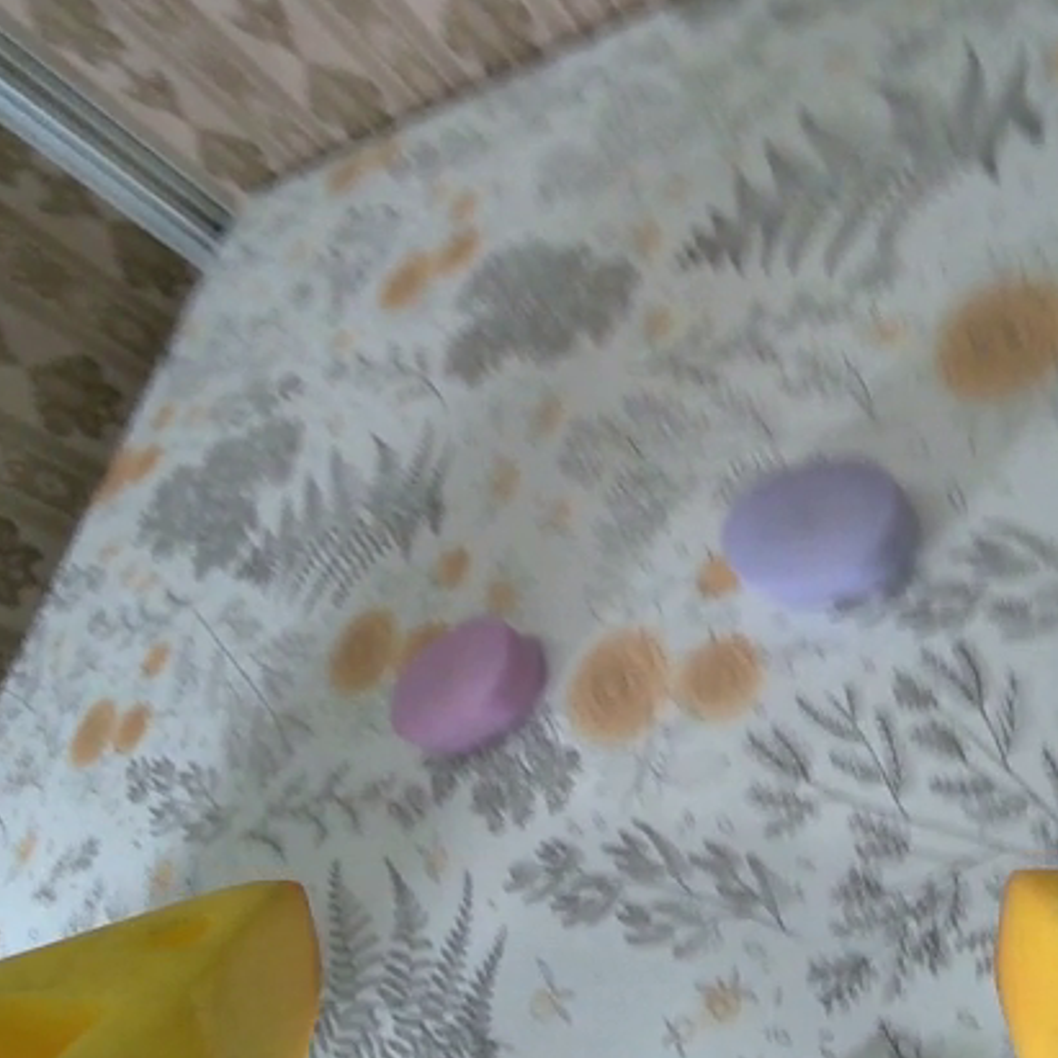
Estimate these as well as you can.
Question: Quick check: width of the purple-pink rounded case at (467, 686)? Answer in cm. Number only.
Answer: 5.6

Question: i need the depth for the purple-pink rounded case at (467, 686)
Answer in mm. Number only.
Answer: 358

